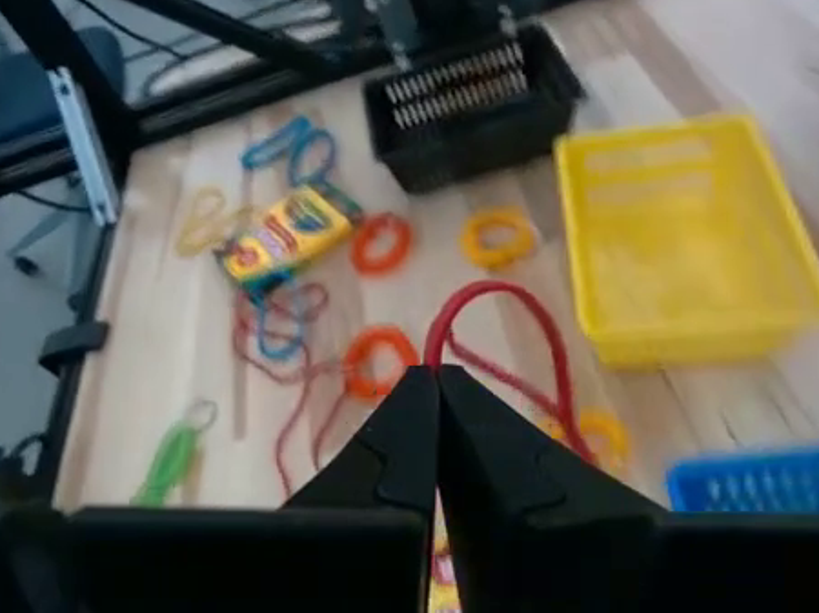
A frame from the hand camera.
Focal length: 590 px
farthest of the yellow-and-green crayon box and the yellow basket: the yellow-and-green crayon box
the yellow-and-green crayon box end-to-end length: 0.117m
